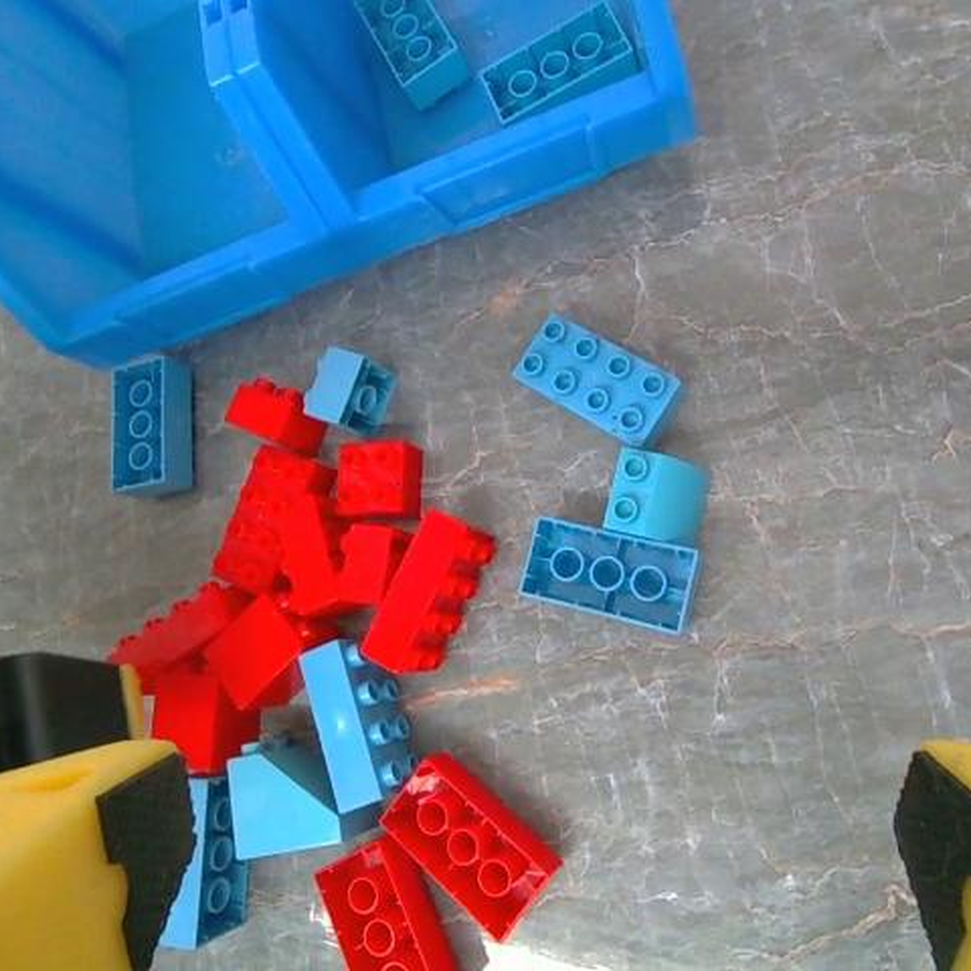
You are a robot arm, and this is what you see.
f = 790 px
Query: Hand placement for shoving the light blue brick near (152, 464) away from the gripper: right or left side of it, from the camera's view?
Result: right
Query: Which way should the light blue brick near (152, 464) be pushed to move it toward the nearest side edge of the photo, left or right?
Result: left
